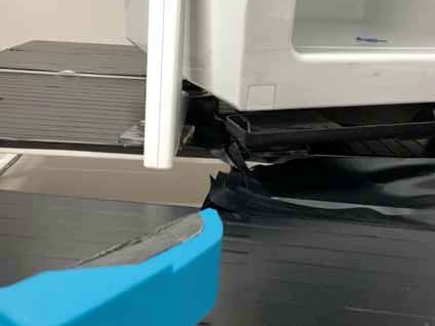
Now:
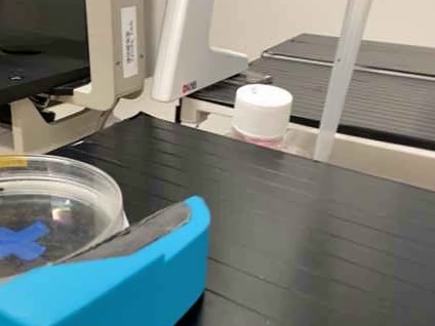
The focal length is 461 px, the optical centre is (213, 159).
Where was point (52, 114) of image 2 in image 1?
out of view
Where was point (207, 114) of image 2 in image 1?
out of view
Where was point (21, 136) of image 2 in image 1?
out of view
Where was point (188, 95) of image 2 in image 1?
out of view
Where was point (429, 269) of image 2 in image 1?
out of view
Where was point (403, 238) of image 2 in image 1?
out of view
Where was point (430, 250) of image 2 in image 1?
out of view
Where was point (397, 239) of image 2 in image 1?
out of view
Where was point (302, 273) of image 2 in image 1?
out of view
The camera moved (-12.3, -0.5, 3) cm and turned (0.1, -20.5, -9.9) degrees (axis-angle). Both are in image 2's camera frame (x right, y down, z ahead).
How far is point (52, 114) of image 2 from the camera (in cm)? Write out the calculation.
Match in image 1: out of view, so can't triangulate
Estimated depth: about 34.3 cm
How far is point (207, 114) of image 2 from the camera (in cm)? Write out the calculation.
Match in image 1: out of view, so can't triangulate
Estimated depth: about 36.9 cm
